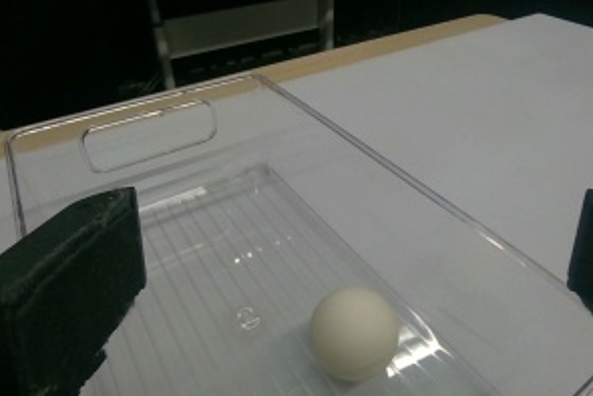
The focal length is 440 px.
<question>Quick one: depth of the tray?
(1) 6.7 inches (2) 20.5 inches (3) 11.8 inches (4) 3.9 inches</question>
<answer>3</answer>
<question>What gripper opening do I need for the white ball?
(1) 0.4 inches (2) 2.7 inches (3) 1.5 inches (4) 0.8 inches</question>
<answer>3</answer>
